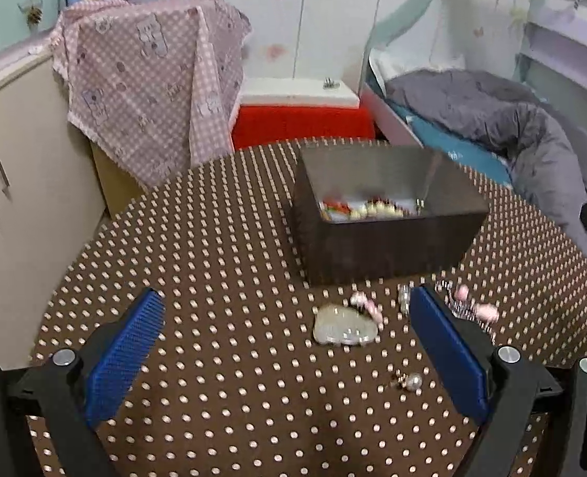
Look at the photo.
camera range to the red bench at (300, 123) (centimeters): 139.5
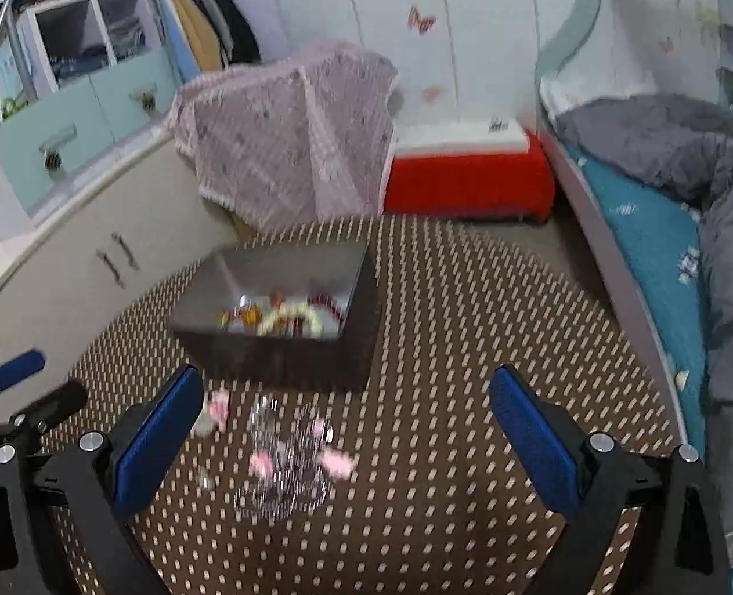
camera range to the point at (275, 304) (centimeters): 32.4
